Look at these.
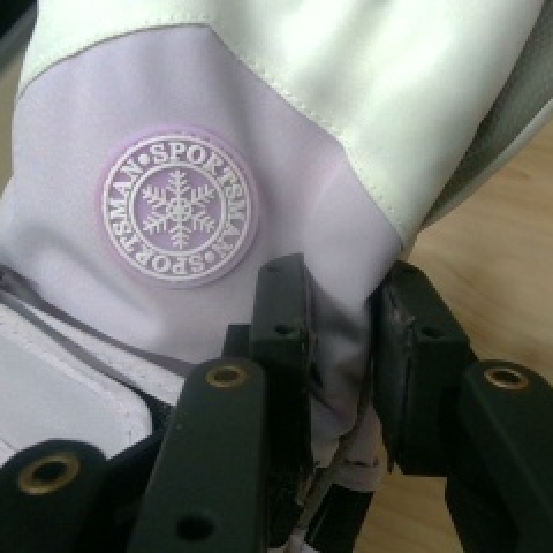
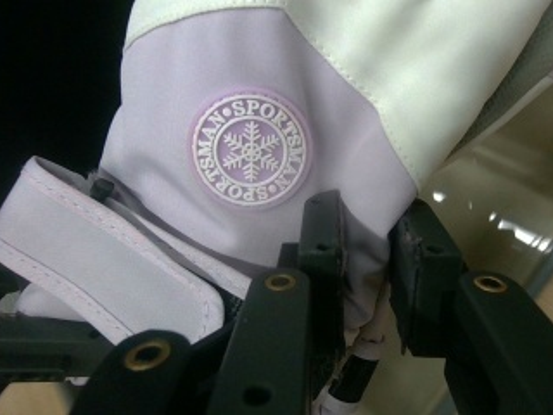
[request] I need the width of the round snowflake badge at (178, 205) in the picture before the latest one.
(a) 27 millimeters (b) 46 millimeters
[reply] a
